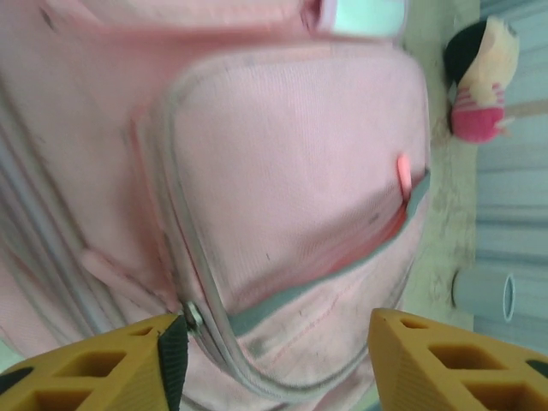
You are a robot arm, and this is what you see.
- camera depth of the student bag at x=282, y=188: 14.0cm
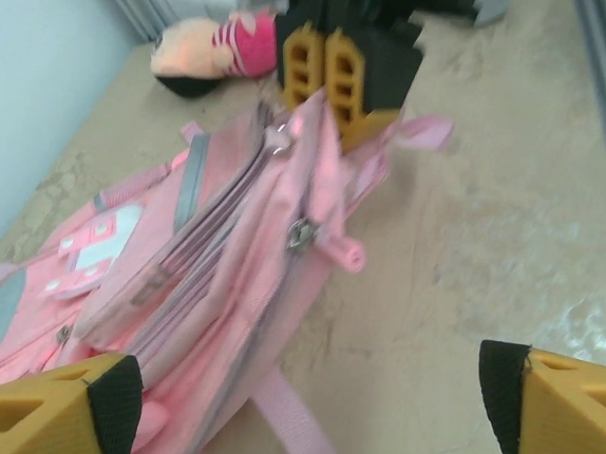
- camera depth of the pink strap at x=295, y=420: 29.9cm
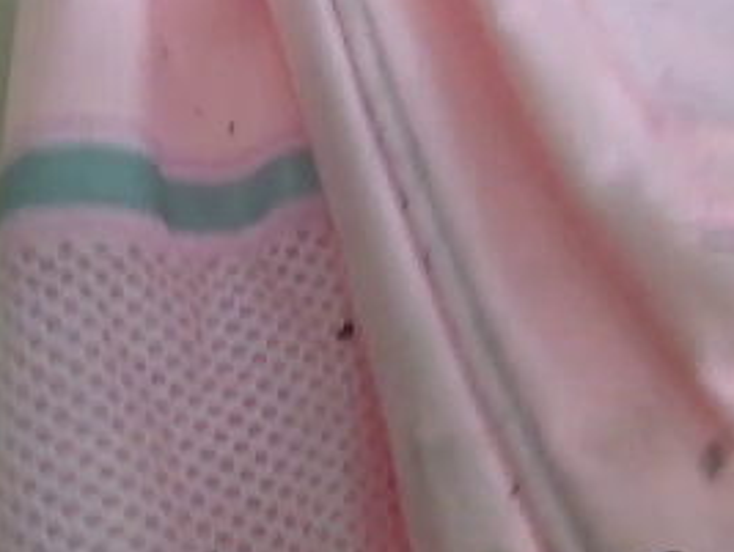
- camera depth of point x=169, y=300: 14.9cm
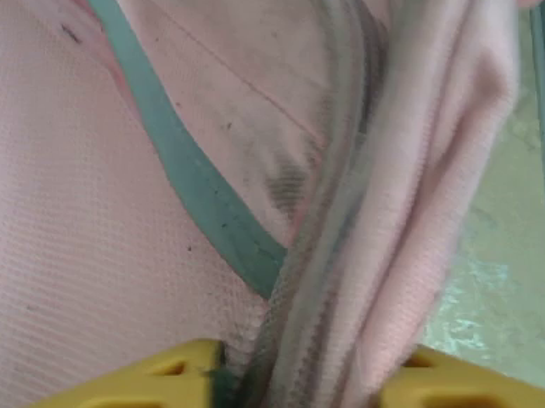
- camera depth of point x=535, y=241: 31.3cm
